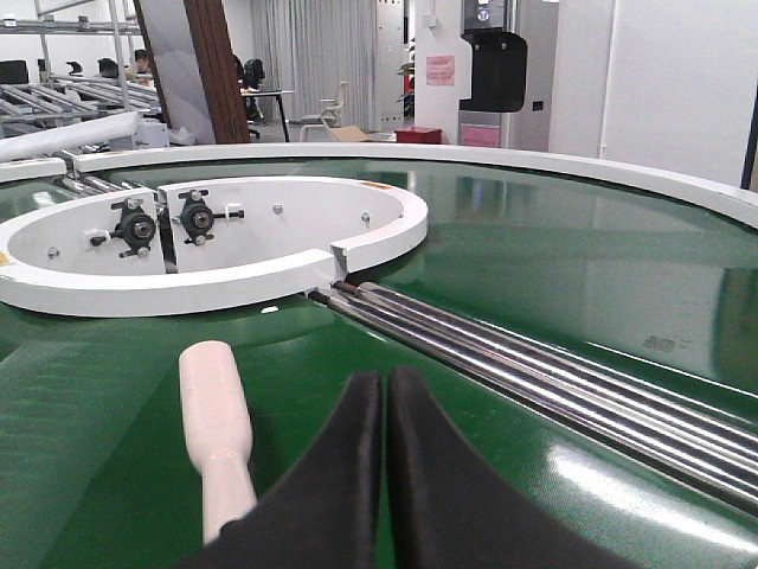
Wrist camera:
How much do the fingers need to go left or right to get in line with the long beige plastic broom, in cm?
Left: 10.2cm.

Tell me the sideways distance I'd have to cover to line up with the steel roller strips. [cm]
Right: 13.8cm.

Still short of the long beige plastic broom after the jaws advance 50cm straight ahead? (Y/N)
N.

